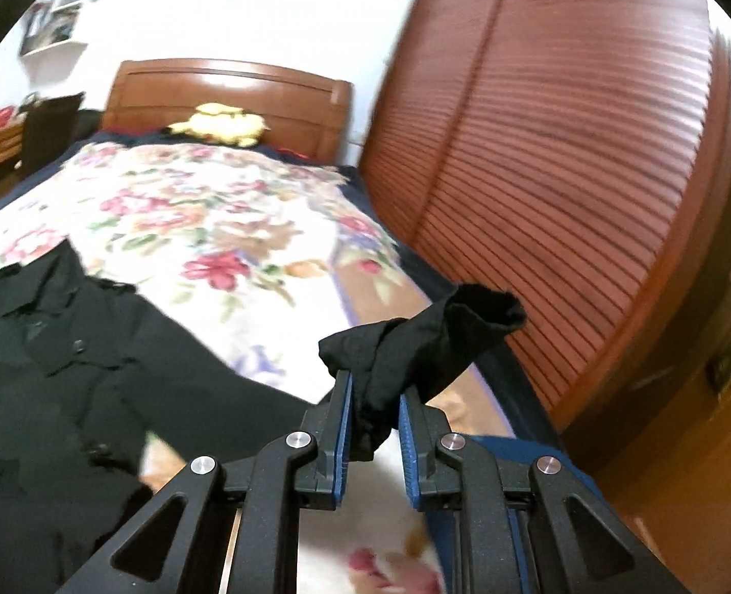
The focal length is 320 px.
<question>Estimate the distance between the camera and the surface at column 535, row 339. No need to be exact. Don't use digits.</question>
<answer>Fifty-two centimetres.</answer>
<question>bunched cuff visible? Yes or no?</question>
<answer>Yes.</answer>
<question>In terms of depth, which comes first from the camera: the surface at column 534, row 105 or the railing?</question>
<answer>Not in the image.</answer>
